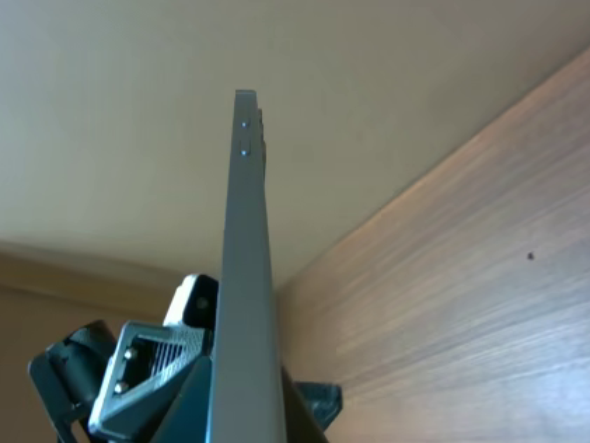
The surface at <339, 31> or the surface at <271, 182>: which one is nearer the camera?
The surface at <339, 31>
Identify the one closer to the camera: the surface at <25, 254> or the surface at <501, 373>.
The surface at <501, 373>
Can you tell if the surface at <408, 185> is more than 1.7 meters away from the camera?
No
